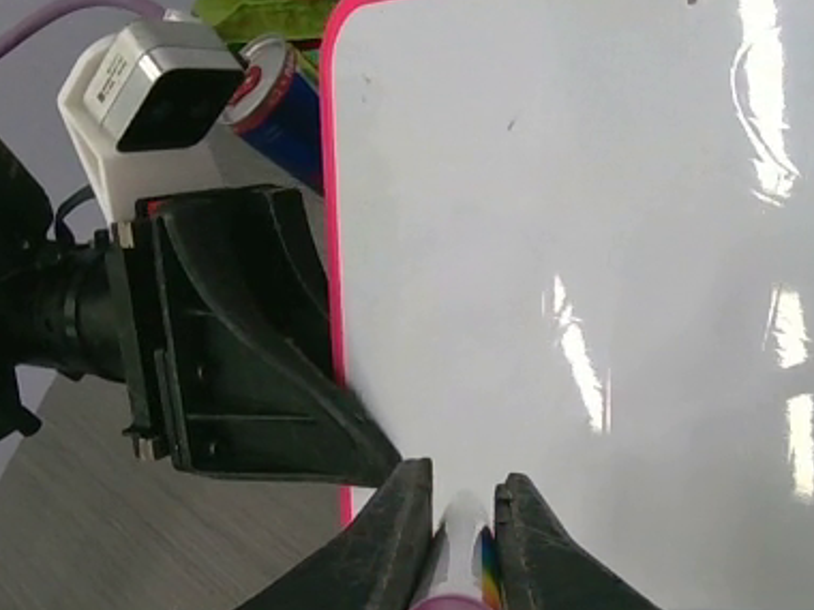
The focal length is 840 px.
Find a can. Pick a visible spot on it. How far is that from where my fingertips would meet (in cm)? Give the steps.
Where the fingertips would meet: at (460, 486), depth ≈ 14.9 cm
Can: at (275, 105), depth ≈ 39.1 cm
Forward = object depth - fingertip depth = 39.1 - 14.9 = 24.2 cm
Right of the fingertips ≈ -9.1 cm
Down from the fingertips ≈ -14.8 cm
Straight-line distance = √(forward² + right² + down²) = √(24.2² + (-9.1)² + (-14.8)²) = 29.8 cm
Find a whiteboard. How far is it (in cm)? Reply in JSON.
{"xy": [746, 236], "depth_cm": 18.1}
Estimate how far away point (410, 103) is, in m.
0.24
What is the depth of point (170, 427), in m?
0.29
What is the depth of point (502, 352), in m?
0.24
